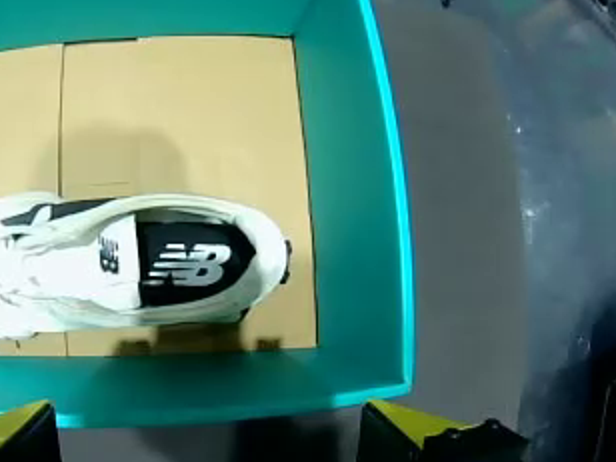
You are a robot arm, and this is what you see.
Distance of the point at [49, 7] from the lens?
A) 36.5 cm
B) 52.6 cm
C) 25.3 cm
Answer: C
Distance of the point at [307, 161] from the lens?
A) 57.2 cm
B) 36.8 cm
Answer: B
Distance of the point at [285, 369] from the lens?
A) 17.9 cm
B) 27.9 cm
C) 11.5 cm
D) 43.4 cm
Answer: B
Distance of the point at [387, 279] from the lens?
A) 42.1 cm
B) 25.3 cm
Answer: B
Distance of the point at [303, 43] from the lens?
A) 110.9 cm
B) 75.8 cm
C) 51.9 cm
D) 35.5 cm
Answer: D
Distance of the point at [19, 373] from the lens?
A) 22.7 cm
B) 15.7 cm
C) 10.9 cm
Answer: A
